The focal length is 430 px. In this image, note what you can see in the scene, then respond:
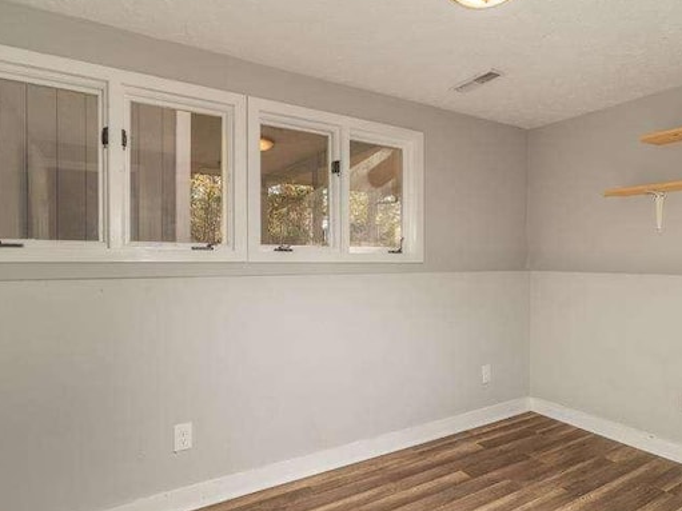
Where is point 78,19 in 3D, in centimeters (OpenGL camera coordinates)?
(-120, 109, -208)

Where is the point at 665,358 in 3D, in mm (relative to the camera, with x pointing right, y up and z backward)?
(2121, -672, -2641)

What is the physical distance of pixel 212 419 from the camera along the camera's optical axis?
2316 mm

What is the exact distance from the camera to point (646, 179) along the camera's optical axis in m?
2.79

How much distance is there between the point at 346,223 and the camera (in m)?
2.74

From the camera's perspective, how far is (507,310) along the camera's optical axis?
342 cm

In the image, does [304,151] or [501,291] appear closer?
[304,151]

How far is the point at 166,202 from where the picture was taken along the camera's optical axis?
2321 mm

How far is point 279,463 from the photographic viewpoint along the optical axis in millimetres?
2476

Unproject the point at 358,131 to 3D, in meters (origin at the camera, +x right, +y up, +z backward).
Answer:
(0.12, 0.81, -2.81)

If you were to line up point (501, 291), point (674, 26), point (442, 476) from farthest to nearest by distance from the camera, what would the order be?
point (501, 291) > point (442, 476) > point (674, 26)

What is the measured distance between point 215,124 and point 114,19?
63 cm

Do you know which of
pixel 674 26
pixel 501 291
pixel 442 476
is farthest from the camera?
pixel 501 291

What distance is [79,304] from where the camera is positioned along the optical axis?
2.05 m

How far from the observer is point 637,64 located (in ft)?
7.66

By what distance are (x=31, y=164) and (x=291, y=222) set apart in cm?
127

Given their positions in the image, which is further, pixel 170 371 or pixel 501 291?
pixel 501 291

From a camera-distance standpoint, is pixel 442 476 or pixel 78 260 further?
pixel 442 476

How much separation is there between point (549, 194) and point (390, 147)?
147 cm

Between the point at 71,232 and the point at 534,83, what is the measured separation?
8.96 feet

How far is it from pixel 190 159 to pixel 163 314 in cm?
84

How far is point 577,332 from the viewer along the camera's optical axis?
318 centimetres

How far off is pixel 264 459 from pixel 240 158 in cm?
170
